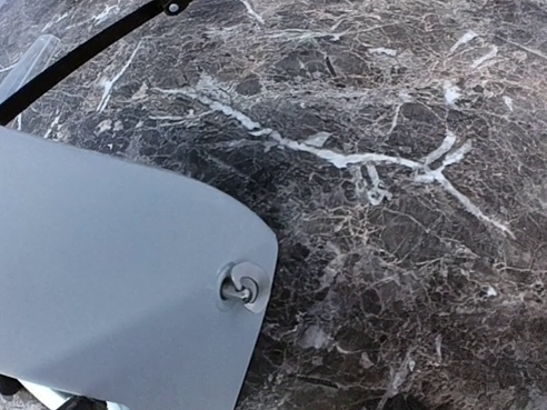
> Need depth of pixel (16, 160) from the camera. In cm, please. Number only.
6.8
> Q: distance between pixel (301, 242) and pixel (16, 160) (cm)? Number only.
12.8
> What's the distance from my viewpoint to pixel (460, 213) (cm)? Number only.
15.5
